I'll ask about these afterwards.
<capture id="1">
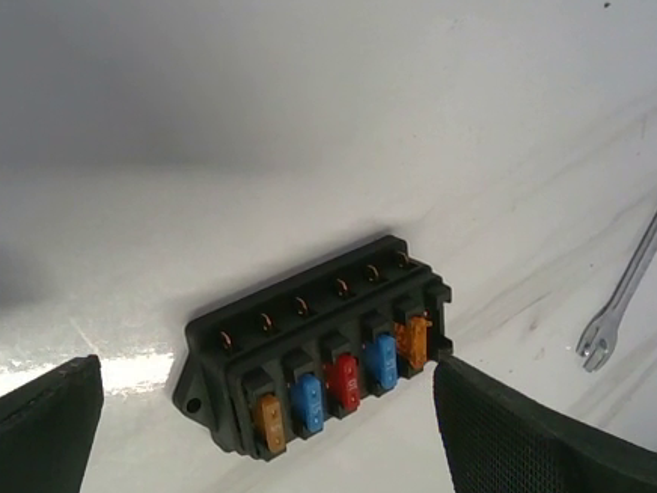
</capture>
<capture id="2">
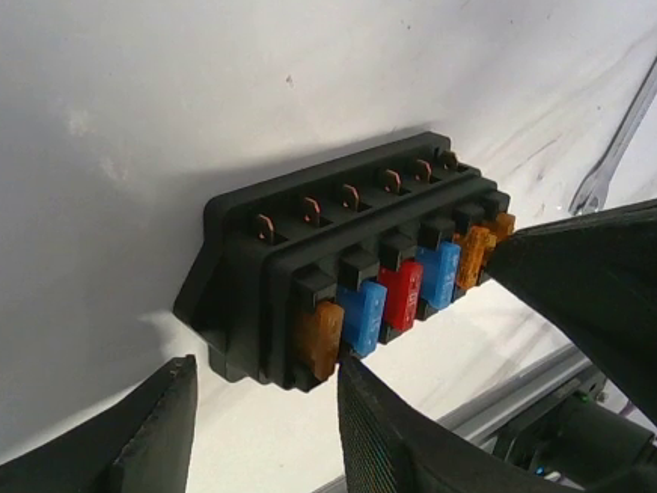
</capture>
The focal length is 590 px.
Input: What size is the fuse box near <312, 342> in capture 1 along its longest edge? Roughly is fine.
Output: About 10 cm, I think.
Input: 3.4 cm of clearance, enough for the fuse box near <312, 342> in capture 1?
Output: No.
